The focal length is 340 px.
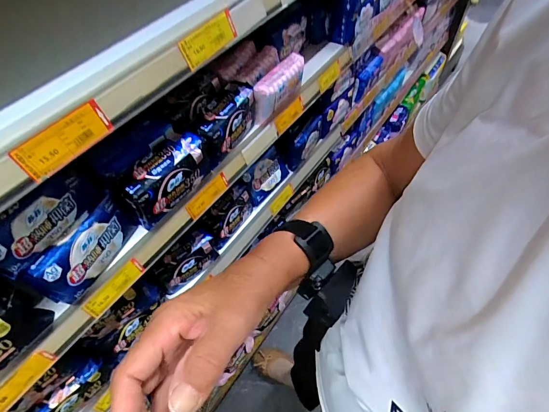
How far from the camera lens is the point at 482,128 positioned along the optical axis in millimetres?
223

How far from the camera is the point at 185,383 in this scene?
202 millimetres

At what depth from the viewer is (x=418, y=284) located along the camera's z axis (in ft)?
0.808

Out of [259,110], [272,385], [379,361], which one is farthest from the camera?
[272,385]

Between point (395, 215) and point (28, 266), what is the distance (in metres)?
0.426

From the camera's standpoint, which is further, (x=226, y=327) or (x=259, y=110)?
(x=259, y=110)

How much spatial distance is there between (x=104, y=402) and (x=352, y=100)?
944mm

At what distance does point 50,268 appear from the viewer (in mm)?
432

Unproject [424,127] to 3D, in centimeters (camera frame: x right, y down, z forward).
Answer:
(13.1, -6.8, 30.0)

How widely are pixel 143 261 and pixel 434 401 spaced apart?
0.459m

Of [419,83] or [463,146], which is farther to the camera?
[419,83]

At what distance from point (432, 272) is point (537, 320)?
0.069 metres

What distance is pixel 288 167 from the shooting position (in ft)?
2.945

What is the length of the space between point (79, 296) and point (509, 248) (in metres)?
0.509

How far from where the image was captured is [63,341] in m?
0.488

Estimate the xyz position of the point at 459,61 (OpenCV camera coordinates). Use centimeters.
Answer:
(104.9, -81.7, 195.3)

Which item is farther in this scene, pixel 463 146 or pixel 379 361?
pixel 379 361

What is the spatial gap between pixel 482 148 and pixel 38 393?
2.256ft

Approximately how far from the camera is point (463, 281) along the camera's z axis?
21.0 cm

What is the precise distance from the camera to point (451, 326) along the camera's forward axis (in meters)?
0.214

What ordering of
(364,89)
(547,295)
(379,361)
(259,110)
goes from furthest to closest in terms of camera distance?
(364,89) > (259,110) > (379,361) > (547,295)

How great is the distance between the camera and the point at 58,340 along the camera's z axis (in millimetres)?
483

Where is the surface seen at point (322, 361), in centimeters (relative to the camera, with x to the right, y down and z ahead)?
(5.8, 18.6, 41.3)
